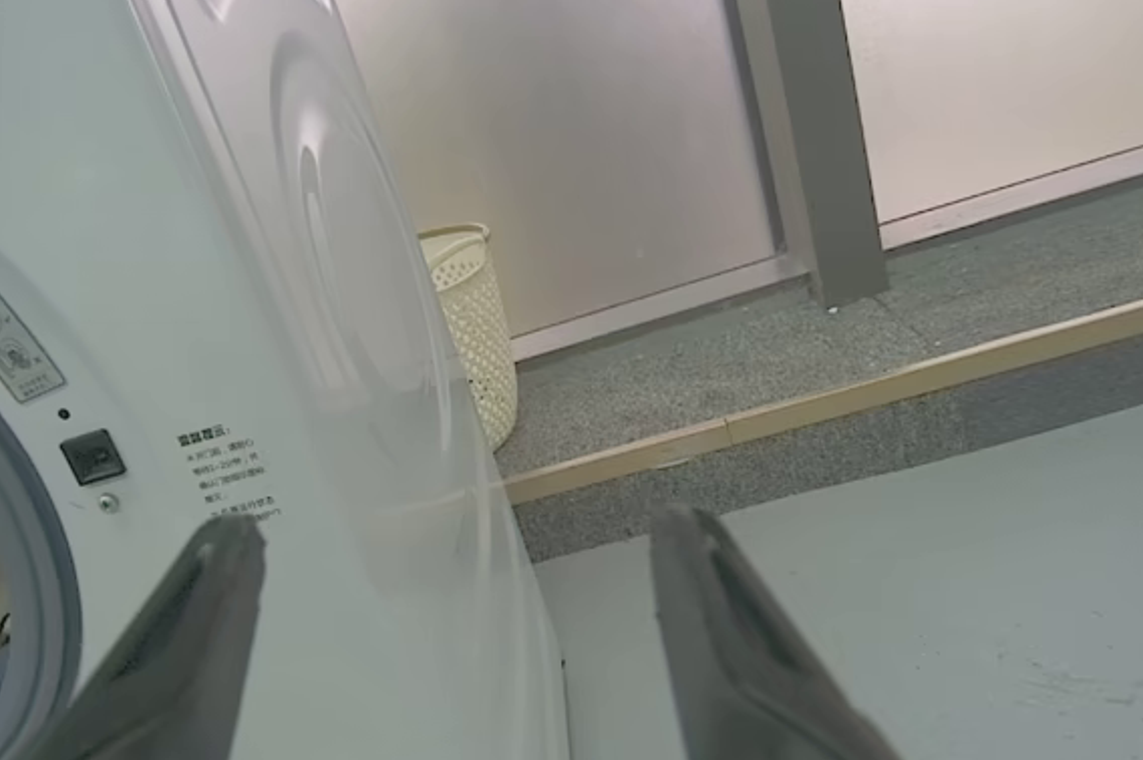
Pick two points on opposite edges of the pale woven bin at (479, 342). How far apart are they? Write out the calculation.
Real size ≈ 26.2 cm
Opposite edges: (451, 227), (504, 439)
Size in the image = √((504 − 451)² + (439 − 227)²) = 219 px
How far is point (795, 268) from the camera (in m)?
1.393
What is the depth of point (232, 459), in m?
0.414
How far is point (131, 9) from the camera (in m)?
0.352
